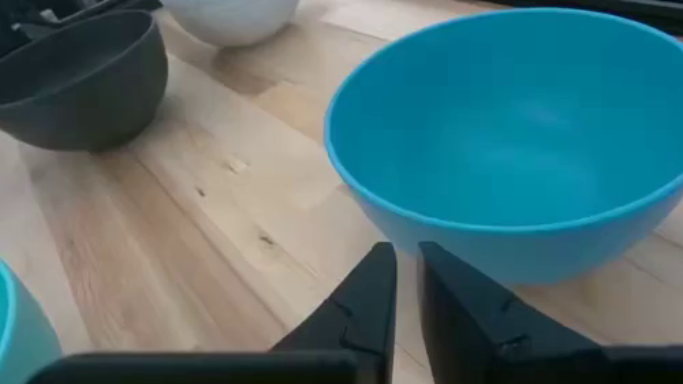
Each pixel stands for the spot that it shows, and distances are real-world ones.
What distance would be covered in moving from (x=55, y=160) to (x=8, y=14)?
0.306 metres

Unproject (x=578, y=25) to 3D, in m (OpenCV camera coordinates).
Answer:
(0.115, -0.081, 0.207)

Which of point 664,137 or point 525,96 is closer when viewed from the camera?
point 664,137

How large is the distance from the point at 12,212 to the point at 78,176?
0.052 metres

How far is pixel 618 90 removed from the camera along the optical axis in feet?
0.637

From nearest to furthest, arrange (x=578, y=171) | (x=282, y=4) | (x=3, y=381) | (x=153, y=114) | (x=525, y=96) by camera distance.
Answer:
(x=3, y=381), (x=578, y=171), (x=525, y=96), (x=153, y=114), (x=282, y=4)

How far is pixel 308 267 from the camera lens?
0.238 meters

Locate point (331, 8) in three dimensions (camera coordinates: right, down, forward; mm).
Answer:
(-11, -203, 487)

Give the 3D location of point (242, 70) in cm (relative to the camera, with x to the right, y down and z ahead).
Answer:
(-9.5, -11.8, 43.2)

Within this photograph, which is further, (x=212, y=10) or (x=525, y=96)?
(x=212, y=10)

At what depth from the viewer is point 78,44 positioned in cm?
41.5

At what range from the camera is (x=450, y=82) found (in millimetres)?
244

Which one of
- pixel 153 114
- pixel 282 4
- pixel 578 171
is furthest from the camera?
pixel 282 4

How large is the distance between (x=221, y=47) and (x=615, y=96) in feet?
1.320

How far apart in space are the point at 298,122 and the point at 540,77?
178mm

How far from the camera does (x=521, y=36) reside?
8.89 inches

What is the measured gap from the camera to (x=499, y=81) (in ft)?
0.786

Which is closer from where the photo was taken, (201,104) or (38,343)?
(38,343)

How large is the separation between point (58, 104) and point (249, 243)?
174 millimetres

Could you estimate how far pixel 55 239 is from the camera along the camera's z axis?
31.3 centimetres

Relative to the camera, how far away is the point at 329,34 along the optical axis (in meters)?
0.438

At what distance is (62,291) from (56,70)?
0.781 ft

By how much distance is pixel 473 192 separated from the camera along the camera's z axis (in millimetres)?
234
